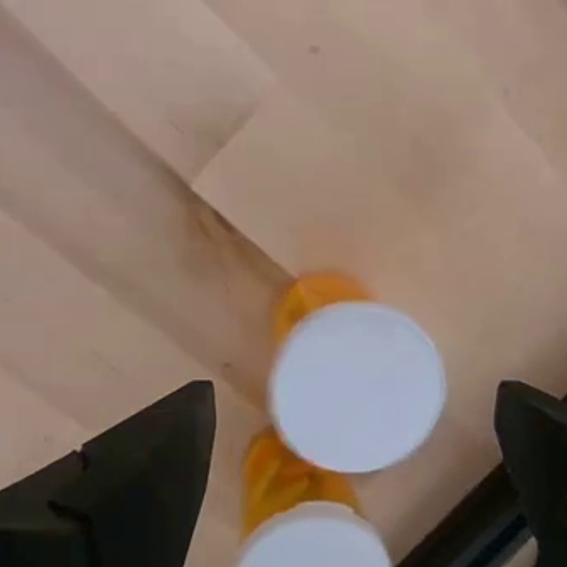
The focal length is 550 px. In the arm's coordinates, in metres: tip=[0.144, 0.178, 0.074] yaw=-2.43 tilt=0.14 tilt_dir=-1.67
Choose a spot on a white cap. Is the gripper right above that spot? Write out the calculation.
White cap: pixel (356, 382)
Spot straight below the gripper: (344, 357)
Offset right in the picture ≈ 0.003 m
Offset up in the picture ≈ -0.007 m
Picture right, in the arm's axes = (cos(yaw), sin(yaw)) = (cos(-2.43), sin(-2.43)) = (-0.757, -0.653)
Picture up, in the arm's axes = (-sin(yaw), cos(yaw)) = (0.653, -0.757)
Move = offset right × picture right + offset up × picture up = 0.003 × (-0.757, -0.653) + (-0.007) × (0.653, -0.757) = (-0.007, 0.003) m
Goal = tip + move = (0.144, 0.178) + (-0.007, 0.003) = (0.137, 0.181) m
Length of the move = √((-0.007)² + 0.003²) = 0.008 m
Lined up (within 0.02 m)? 0.008 < 0.02, so yes
